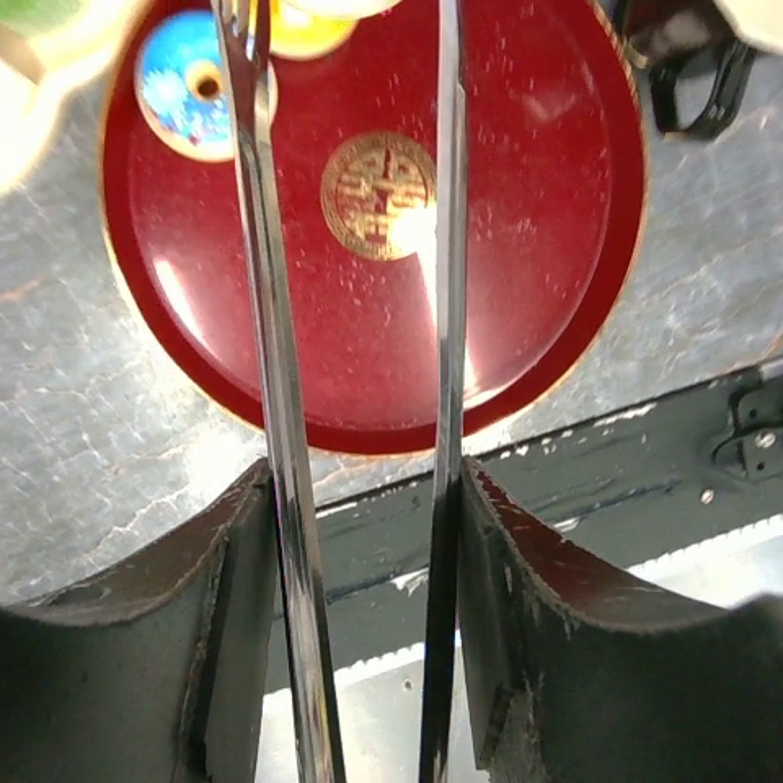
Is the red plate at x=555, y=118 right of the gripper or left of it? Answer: Right.
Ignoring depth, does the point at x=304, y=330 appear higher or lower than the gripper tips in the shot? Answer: Higher.
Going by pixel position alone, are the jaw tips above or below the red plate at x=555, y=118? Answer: Below.
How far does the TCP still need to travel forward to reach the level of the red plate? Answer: 11.0 in.
